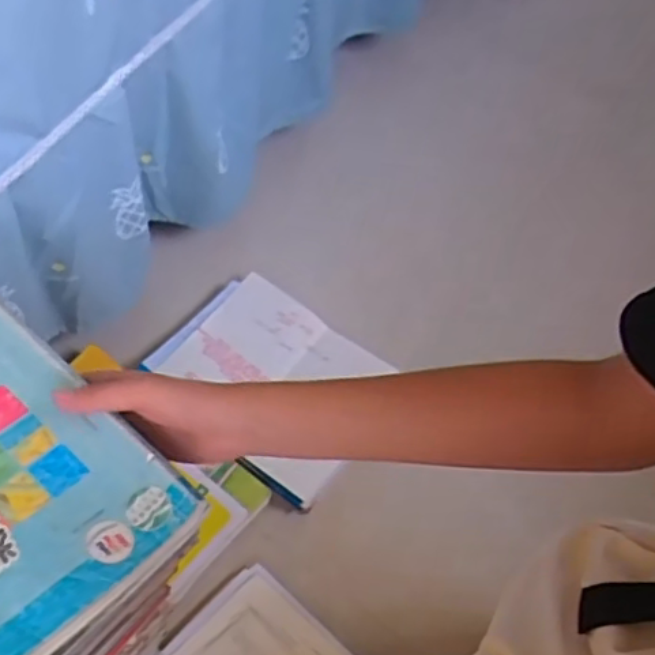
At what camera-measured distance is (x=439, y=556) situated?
0.846 m

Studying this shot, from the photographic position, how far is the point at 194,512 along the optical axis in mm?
448

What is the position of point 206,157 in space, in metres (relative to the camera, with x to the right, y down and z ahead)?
(-0.143, -0.179, 0.913)

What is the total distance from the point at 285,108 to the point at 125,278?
1.039ft

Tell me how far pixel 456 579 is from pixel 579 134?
0.688m

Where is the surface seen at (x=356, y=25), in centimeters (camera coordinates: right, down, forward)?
(2.6, -37.2, 112.2)

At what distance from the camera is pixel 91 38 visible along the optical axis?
0.656m

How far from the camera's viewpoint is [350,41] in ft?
3.735

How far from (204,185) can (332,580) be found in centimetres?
48.2

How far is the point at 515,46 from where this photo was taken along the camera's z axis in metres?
1.252

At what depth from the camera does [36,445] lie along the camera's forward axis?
0.464m

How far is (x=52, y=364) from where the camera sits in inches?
19.25

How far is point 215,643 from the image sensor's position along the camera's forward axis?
0.731 meters

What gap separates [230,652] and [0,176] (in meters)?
0.493

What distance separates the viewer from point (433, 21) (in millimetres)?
1220

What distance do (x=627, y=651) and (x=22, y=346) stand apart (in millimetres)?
420

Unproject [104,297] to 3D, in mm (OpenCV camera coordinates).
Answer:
(-248, -27, 838)
